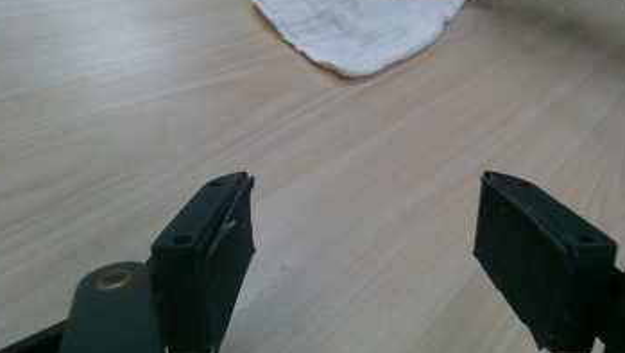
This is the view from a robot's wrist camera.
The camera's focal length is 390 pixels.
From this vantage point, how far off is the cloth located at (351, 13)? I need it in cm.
28.2 centimetres
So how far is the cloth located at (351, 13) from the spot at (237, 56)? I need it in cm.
10.5 centimetres
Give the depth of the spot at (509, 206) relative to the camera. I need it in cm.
8.4 centimetres
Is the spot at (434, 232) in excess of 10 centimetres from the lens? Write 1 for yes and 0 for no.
1
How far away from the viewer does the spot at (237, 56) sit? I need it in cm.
22.4 centimetres
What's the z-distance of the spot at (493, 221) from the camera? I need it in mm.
91 millimetres
